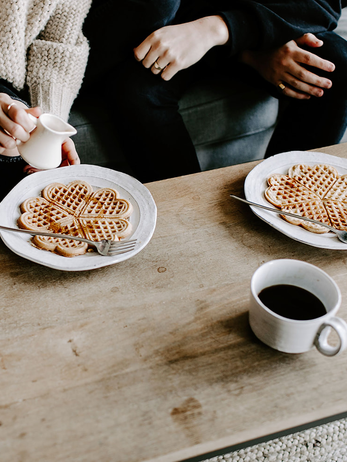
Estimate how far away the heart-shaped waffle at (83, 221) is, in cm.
88.6
